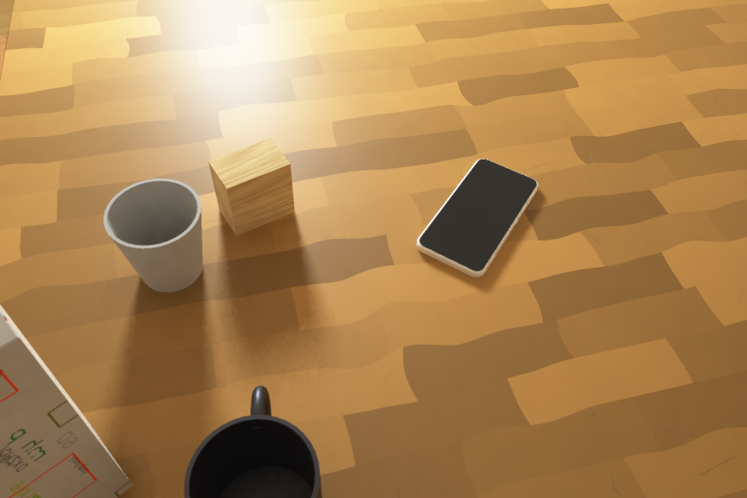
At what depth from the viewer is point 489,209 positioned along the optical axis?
641mm

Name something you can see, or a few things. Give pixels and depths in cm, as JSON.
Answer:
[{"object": "phone", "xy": [478, 217], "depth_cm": 63.4}, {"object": "mug", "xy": [254, 458], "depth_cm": 45.8}]

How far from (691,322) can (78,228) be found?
0.584m

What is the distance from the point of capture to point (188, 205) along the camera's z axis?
56.2 centimetres

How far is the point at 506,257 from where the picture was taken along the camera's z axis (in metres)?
0.614

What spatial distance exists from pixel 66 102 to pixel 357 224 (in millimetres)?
386

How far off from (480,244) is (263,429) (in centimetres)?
28.8

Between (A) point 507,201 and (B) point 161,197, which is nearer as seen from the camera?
(B) point 161,197

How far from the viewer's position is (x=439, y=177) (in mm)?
680

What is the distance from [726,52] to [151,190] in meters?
0.763

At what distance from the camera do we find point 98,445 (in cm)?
40.2

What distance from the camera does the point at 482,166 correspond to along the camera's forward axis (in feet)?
2.233

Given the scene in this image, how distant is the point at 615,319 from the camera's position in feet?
1.877

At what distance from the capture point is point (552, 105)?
765 mm

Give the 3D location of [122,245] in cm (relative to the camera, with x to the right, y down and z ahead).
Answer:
(-20.2, -0.3, 50.9)

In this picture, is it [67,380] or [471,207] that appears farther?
[471,207]

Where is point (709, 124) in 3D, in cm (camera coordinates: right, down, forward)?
(40.0, -14.8, 75.3)

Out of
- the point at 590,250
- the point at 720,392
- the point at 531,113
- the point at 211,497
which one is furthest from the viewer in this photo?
the point at 531,113
